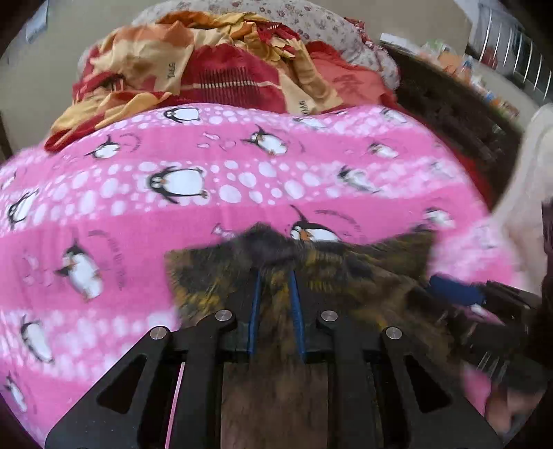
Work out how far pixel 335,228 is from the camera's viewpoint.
167 mm

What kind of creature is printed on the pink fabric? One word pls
Penguins

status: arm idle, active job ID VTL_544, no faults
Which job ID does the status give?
VTL_544

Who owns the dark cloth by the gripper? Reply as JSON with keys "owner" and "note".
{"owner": null, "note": "can't tell who owns it from a photo"}

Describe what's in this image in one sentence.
A black gripper is over a dark, crumpled cloth on a pink penguin-print cover, with a yellow, orange and red patterned cloth piled behind it.

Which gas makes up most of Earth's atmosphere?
Nitrogen

